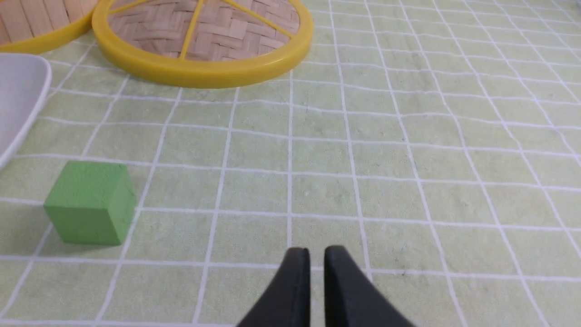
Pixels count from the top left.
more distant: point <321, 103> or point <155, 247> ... Point <321, 103>.
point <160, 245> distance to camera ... 0.251 m.
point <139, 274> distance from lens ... 0.236 m.
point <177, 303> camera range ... 0.226 m.
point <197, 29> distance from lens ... 0.392 m.
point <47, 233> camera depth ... 0.249 m.
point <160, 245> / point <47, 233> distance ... 0.067 m.
